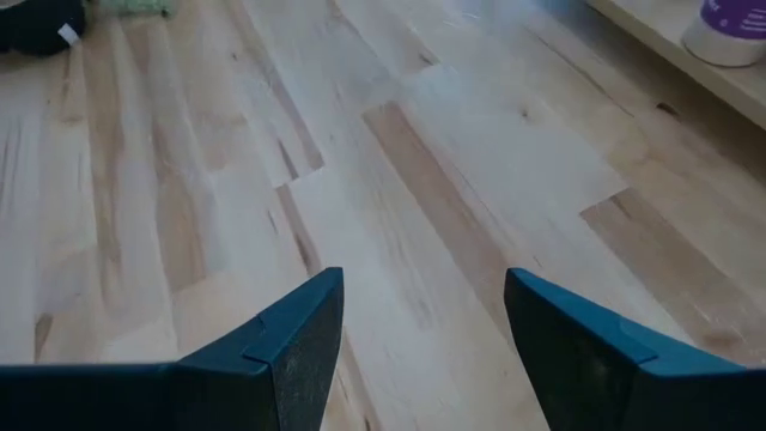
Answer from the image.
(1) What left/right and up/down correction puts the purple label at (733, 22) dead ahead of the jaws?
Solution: In the wrist camera view, aligning the jaws with the purple label at (733, 22) takes a move of 18.9 centimeters right and 8.3 centimeters up.
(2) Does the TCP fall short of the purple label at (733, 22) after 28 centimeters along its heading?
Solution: no
